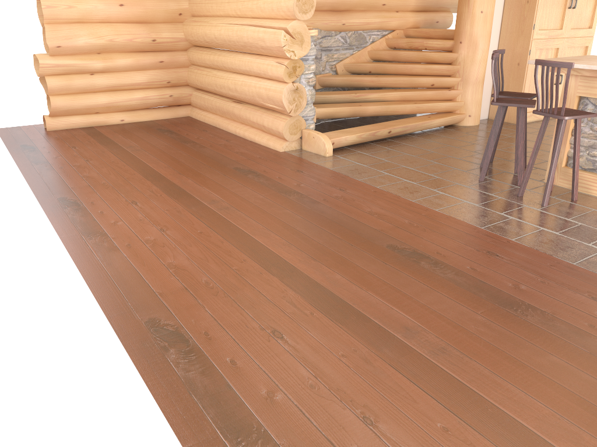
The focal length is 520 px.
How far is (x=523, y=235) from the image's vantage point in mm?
4291

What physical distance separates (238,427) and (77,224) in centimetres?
289

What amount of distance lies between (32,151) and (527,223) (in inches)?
240

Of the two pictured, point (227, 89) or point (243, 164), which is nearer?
point (243, 164)

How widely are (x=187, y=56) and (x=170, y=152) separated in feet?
9.03

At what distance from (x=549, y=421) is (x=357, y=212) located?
2695mm

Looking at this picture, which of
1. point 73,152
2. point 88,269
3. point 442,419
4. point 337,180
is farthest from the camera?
point 73,152

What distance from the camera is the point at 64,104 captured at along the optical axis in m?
7.97

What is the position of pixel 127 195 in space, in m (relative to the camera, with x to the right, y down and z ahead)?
(-1.72, -0.28, 5.21)

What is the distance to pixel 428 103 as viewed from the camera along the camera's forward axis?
796cm

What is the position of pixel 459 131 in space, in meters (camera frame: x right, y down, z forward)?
(2.49, -1.43, 8.02)

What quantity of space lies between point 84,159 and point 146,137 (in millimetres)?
1279

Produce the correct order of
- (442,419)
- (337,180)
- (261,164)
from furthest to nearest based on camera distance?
1. (261,164)
2. (337,180)
3. (442,419)

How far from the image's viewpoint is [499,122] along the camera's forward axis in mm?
5423

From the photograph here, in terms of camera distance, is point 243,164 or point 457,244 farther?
point 243,164

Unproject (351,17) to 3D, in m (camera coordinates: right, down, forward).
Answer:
(0.84, -3.27, 8.21)

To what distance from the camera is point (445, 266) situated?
376 centimetres

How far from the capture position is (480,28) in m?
7.91

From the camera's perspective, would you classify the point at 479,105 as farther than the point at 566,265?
Yes

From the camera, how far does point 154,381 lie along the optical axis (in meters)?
2.60

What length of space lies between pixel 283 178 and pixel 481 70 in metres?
4.32

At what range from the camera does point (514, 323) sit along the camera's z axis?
10.1 feet

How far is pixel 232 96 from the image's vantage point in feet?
25.6
